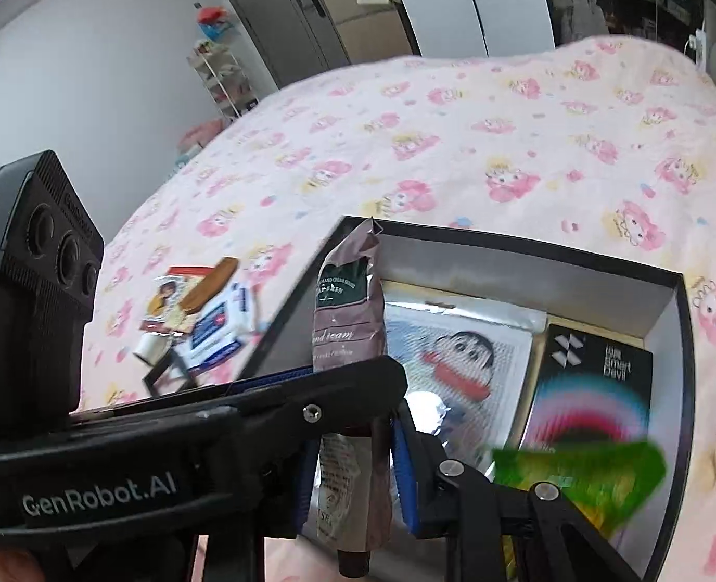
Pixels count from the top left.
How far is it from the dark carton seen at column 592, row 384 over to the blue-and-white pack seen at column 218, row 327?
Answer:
41.0 cm.
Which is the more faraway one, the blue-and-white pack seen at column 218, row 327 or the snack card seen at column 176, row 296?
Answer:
The snack card.
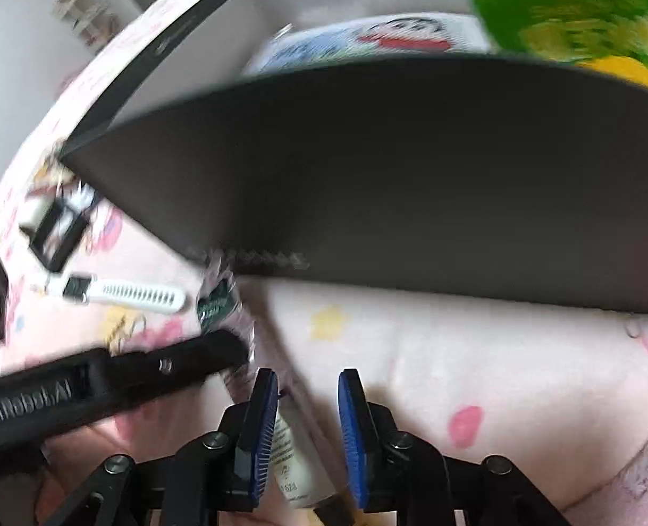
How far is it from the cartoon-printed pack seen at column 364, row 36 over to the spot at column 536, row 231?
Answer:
18.7 cm.
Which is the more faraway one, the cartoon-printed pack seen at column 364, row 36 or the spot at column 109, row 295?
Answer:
The spot at column 109, row 295.
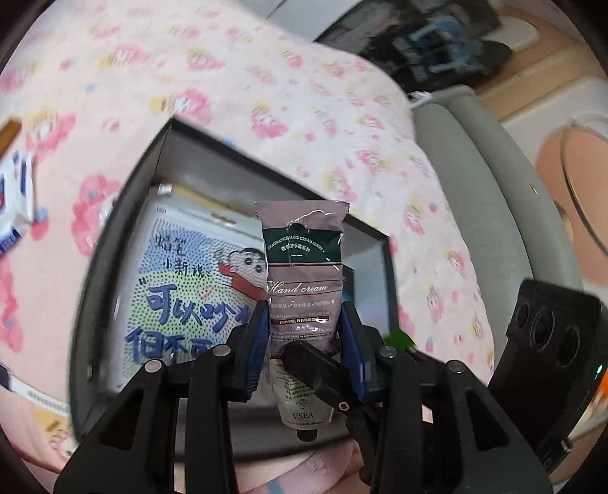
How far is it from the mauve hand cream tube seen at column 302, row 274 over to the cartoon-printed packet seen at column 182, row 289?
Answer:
12.6 cm.
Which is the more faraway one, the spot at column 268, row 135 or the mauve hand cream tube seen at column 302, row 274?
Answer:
The spot at column 268, row 135.
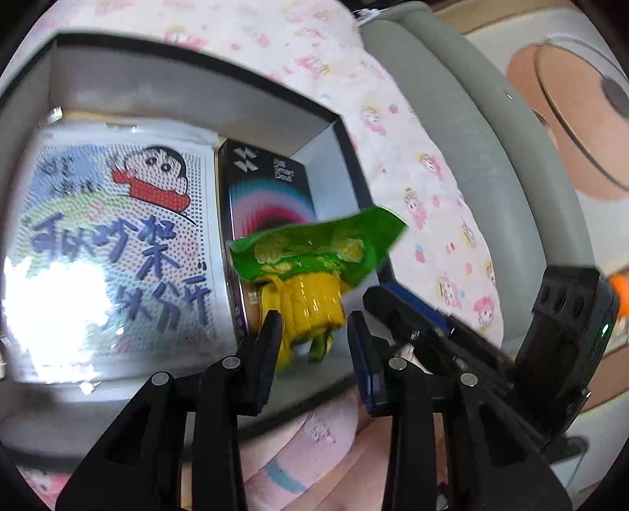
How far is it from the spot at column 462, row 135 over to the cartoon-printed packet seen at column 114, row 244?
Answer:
89.3 cm.
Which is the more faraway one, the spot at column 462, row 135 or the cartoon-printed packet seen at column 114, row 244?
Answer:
The spot at column 462, row 135.
